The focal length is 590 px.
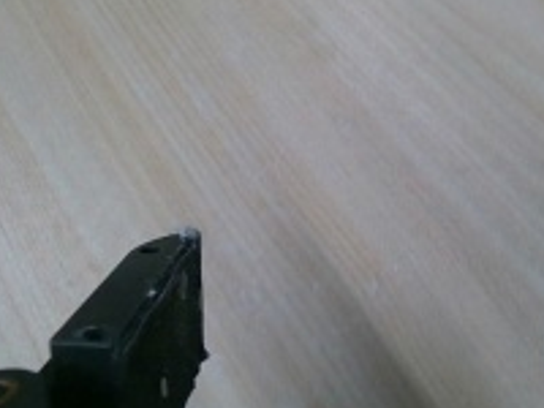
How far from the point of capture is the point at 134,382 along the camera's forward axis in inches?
2.81

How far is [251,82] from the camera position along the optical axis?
16.4cm

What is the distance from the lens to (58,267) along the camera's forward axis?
15.5cm

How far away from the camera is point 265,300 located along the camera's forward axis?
0.472 ft

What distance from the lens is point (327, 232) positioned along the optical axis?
0.482 feet

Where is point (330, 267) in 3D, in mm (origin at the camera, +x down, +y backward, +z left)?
(16, -144, -15)

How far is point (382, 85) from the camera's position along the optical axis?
158 millimetres

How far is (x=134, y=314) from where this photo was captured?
75 mm

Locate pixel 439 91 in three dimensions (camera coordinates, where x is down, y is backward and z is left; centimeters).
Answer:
(-3.0, -15.5, -4.5)

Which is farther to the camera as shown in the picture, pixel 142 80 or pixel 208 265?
pixel 142 80

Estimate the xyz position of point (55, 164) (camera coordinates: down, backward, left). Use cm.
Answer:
(-1.0, -16.5, 5.8)

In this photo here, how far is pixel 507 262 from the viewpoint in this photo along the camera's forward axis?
0.452ft

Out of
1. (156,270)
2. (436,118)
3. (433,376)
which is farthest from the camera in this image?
(436,118)

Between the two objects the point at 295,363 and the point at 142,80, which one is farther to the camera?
the point at 142,80

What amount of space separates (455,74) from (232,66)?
0.06m

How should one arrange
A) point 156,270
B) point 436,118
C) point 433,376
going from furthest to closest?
point 436,118 > point 433,376 > point 156,270

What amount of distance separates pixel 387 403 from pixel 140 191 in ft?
0.27

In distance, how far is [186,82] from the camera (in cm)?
16.7

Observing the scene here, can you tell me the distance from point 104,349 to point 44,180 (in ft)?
0.35

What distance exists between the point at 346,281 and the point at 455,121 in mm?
51

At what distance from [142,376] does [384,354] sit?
7.6 cm

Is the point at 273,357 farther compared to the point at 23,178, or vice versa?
the point at 23,178

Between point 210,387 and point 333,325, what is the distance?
32 mm
